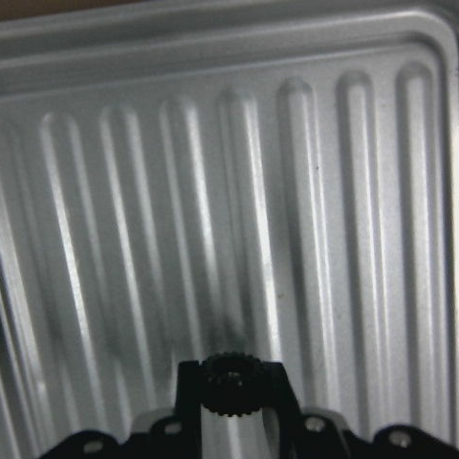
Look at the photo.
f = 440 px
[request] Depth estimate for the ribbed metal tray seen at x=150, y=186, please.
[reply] Roughly 15.6 cm.
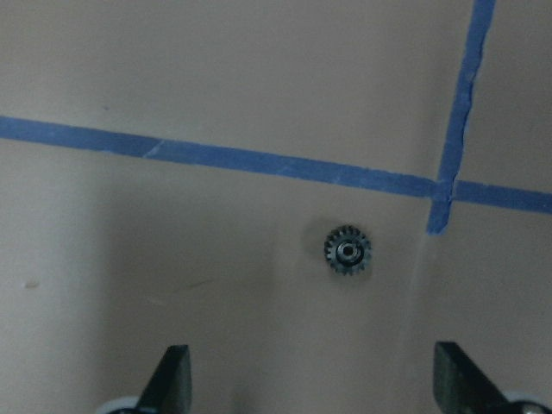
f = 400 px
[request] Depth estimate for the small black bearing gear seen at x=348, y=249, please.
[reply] Roughly 19.4 cm.
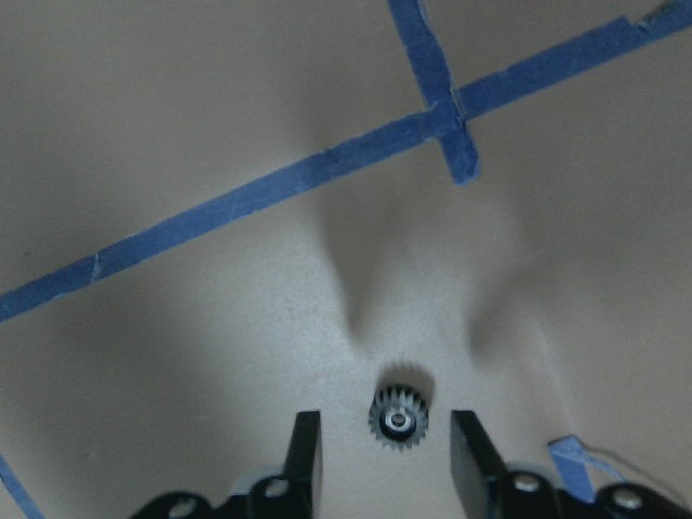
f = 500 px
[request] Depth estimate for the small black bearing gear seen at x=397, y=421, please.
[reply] Roughly 18.9 cm.
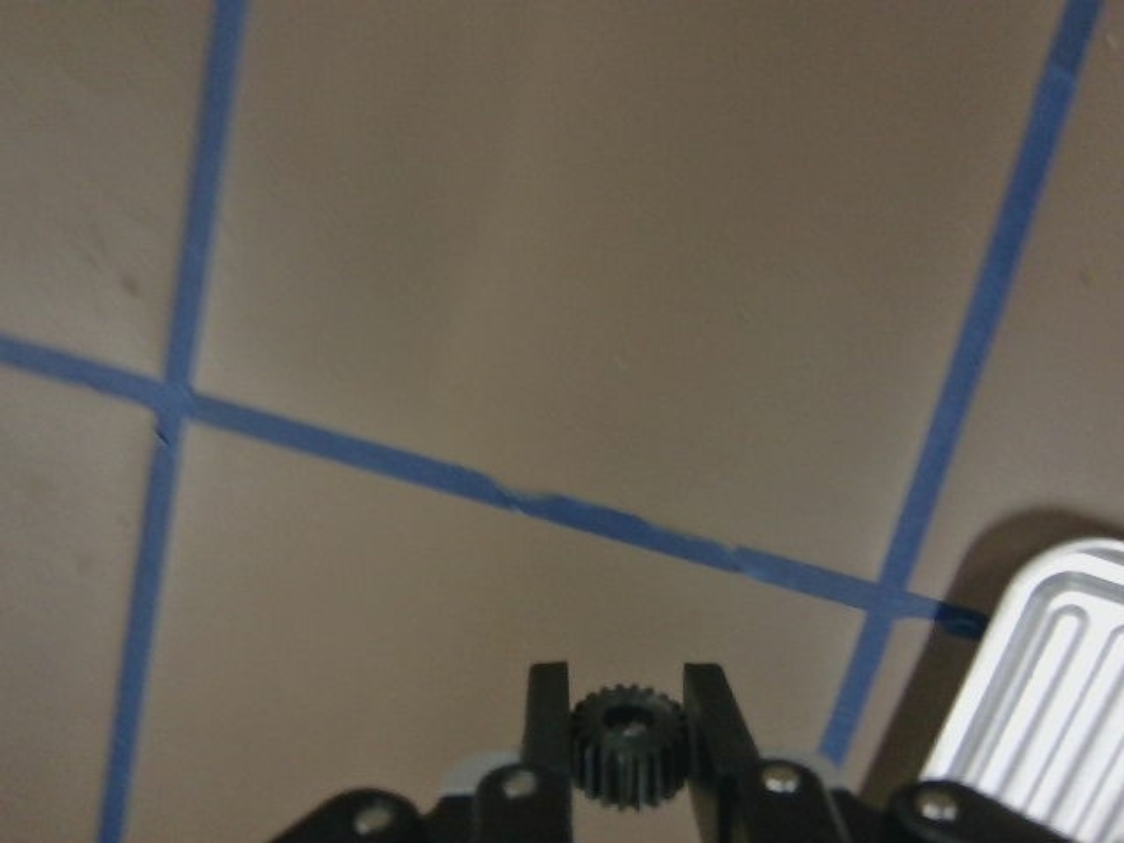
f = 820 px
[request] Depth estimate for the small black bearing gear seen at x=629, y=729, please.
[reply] Roughly 13.3 cm.
